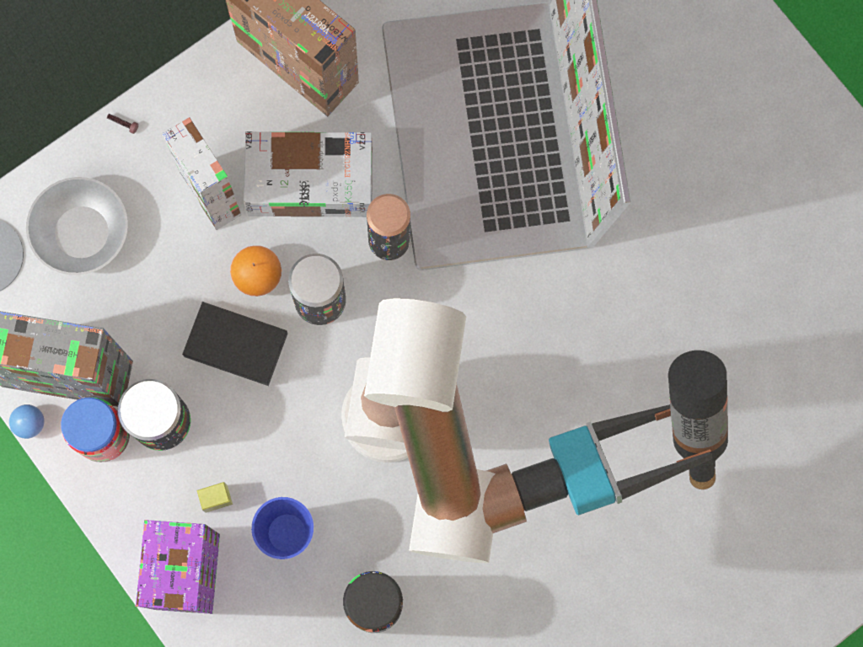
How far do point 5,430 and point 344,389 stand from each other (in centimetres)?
99.6

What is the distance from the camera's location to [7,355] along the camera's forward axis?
1878 millimetres

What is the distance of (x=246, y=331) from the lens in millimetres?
2086

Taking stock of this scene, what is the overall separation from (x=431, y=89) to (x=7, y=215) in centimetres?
57.0

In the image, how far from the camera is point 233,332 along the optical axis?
2086mm

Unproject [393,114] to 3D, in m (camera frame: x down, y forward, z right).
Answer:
(-0.271, 2.161, -0.049)

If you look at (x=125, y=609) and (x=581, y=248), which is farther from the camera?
(x=125, y=609)

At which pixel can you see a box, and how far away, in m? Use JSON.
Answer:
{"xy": [308, 173], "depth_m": 2.083}

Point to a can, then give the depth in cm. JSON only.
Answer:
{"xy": [154, 414], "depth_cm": 197.6}

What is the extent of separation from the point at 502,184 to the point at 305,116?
27.3cm

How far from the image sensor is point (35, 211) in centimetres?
210.5

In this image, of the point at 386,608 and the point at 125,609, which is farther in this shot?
the point at 125,609

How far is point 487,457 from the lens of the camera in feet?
6.839

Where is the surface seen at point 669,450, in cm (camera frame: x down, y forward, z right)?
(15.9, 209.1, 29.9)

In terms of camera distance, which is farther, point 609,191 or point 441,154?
point 441,154

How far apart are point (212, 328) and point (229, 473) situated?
0.602ft

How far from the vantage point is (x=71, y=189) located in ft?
6.955

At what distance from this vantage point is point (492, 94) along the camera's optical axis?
7.102 feet

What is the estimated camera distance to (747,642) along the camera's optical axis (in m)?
2.046
